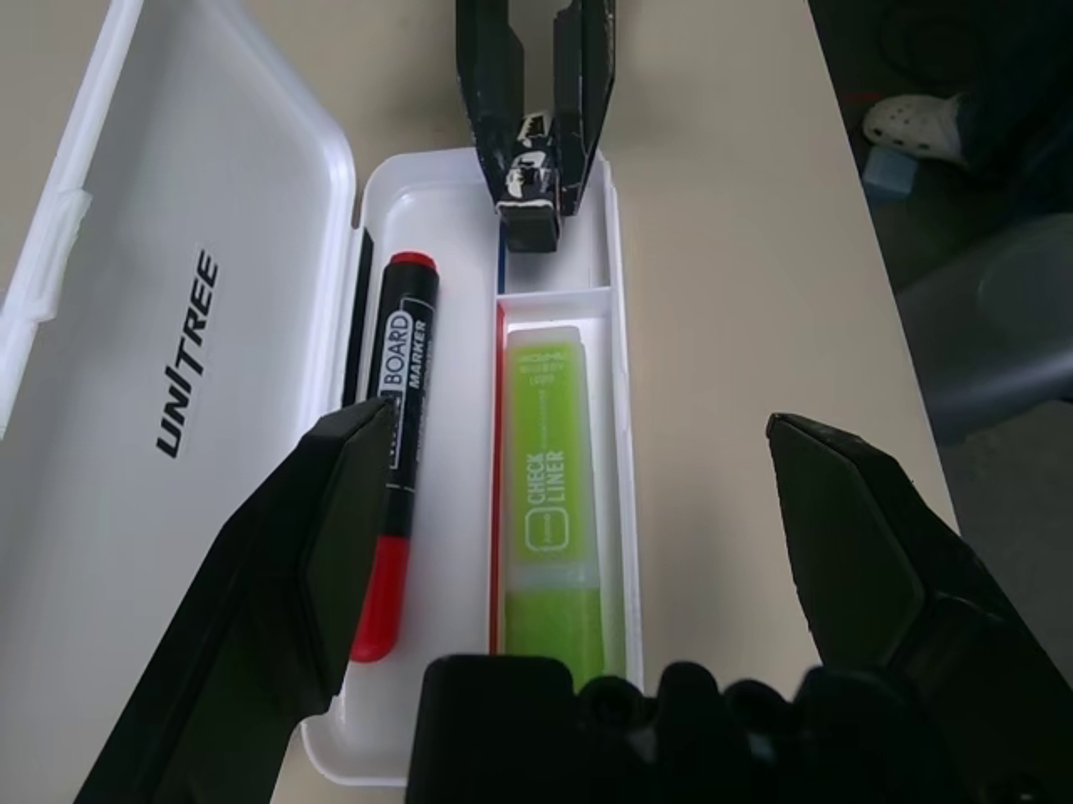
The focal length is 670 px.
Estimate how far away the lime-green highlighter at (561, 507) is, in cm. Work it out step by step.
Real size ≈ 2.4 cm
Edge pixels: (505, 511), (592, 506)
Size in the image = √((592 - 505)² + (511 - 506)²) = 87 px
Distance from the camera = focal length × real size / size in the image = 670 × 2.4 / 87 = 18.5 cm
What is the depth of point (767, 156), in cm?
23.6
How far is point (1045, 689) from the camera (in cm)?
6.8
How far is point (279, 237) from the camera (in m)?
0.20
